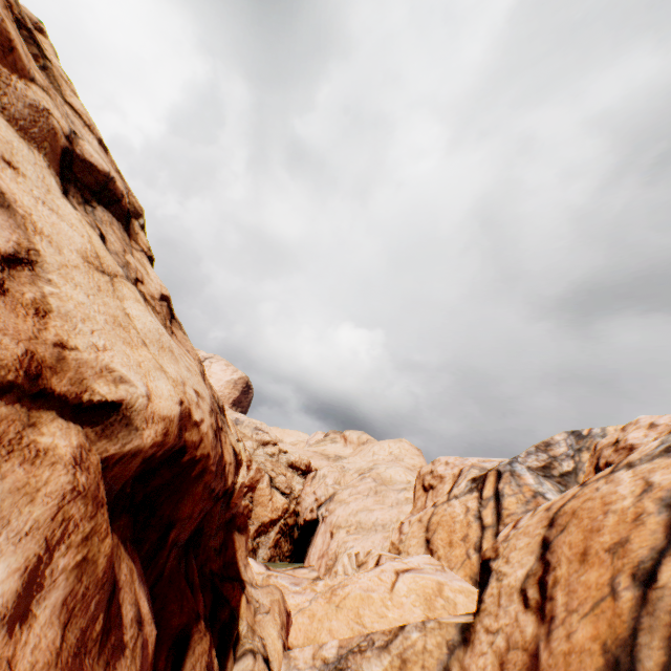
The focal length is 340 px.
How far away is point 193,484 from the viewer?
698 cm

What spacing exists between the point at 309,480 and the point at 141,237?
31508 millimetres

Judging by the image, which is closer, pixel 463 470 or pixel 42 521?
pixel 42 521

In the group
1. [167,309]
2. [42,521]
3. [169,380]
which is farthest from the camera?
[167,309]

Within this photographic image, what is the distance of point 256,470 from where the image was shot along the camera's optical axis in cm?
3272

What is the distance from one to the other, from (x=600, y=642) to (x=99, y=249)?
11.3m

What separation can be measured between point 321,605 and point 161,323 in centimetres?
1628

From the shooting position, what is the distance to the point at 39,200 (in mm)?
5211

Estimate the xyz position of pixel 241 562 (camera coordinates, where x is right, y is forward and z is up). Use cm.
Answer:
(-406, 1452, -983)

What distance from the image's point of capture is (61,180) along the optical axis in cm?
653

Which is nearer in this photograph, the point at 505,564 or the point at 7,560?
the point at 7,560

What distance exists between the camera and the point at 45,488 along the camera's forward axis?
3.30m

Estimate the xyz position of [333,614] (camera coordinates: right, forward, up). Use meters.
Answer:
(-0.07, 15.63, -13.02)

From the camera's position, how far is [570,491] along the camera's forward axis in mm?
10555

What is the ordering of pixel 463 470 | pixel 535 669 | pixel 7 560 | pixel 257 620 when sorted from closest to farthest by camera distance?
1. pixel 7 560
2. pixel 535 669
3. pixel 257 620
4. pixel 463 470

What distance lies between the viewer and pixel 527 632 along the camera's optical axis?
7.82 m

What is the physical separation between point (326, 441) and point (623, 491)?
55.9 m

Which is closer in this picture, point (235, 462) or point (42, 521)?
point (42, 521)

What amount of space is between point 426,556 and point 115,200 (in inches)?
869

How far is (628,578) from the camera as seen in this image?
232 inches

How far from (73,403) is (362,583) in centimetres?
1800

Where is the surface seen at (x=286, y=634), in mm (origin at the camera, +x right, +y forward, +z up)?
(-1928, 13266, -11835)

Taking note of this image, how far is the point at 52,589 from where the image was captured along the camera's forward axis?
3113 millimetres
